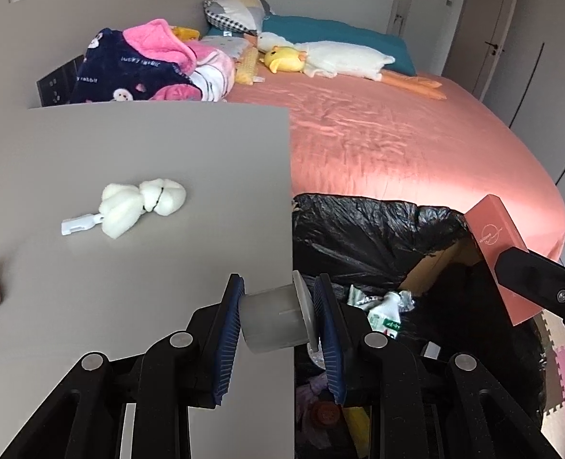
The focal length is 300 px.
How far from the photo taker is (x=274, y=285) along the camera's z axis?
20.9cm

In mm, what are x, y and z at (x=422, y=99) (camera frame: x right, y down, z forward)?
(750, -689, 1354)

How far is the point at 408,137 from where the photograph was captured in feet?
3.35

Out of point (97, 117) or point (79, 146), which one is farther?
point (97, 117)

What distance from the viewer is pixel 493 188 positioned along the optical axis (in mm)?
885

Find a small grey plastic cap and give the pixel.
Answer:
(274, 319)

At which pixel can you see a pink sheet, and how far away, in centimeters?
[400, 138], 100.7 centimeters

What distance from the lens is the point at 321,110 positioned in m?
1.06

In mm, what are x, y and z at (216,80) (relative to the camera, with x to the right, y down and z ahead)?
(-190, -430, 767)

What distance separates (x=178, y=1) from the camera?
3.146 ft

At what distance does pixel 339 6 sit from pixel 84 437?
310.3 cm

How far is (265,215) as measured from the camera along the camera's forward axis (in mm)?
254

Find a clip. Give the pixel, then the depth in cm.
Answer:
[140,203], 21.8 cm

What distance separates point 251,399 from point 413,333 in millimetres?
434

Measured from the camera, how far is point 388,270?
0.51m

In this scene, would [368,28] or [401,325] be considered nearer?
[401,325]

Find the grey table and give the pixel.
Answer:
(135, 152)

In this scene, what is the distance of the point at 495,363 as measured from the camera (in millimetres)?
314

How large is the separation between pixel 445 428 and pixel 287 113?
0.40 m

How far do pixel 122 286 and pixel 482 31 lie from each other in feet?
10.51

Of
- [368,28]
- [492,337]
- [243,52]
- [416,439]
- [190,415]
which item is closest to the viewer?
[416,439]
